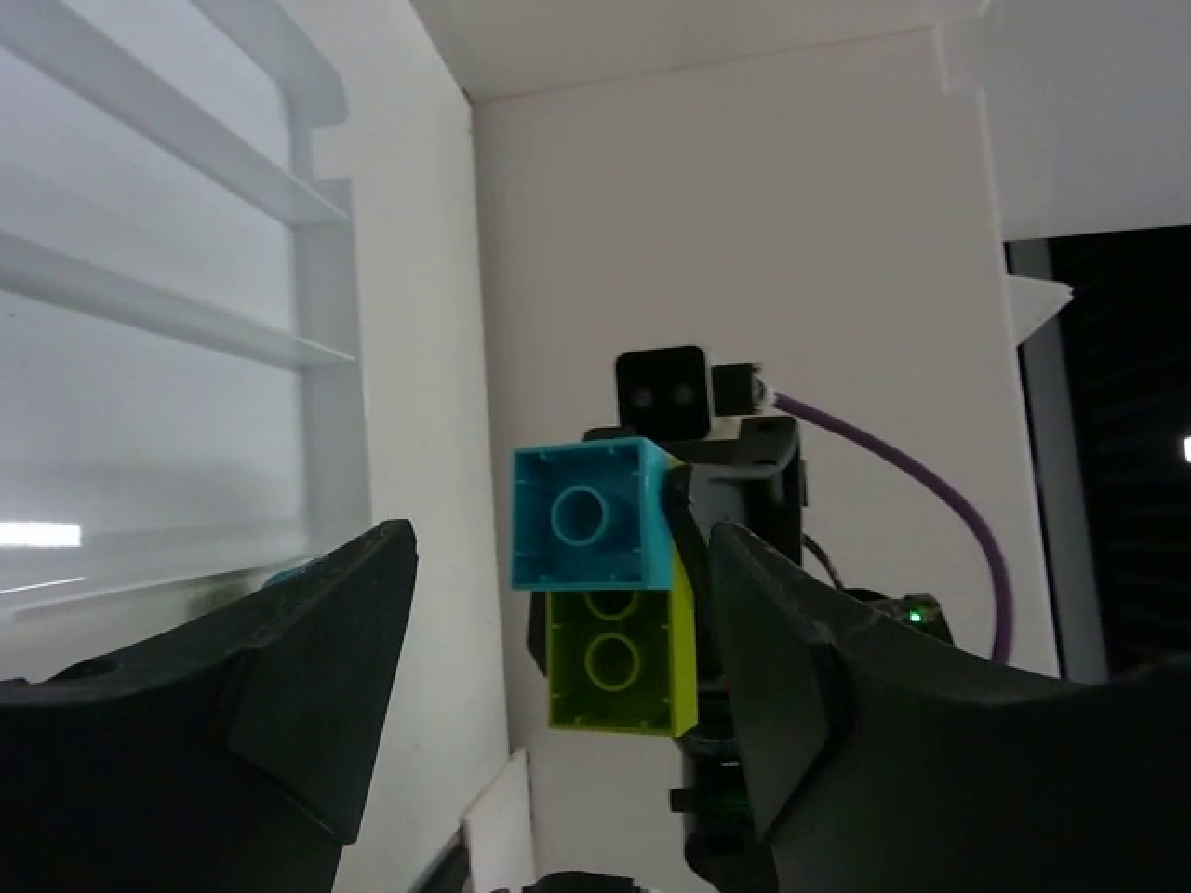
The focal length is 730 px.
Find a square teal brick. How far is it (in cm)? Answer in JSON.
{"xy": [588, 519], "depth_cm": 16.7}
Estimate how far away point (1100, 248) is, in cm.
345.1
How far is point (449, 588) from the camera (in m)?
0.60
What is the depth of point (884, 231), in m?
0.76
